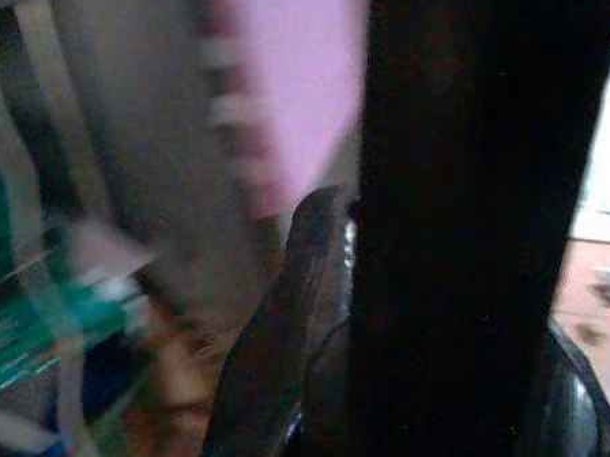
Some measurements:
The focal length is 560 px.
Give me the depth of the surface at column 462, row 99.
It's about 49 millimeters away.
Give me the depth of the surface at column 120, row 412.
It's about 851 millimeters away.
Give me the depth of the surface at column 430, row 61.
It's about 49 millimeters away.
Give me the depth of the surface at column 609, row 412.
It's about 81 millimeters away.
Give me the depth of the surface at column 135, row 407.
It's about 889 millimeters away.
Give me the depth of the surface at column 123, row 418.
It's about 866 millimeters away.
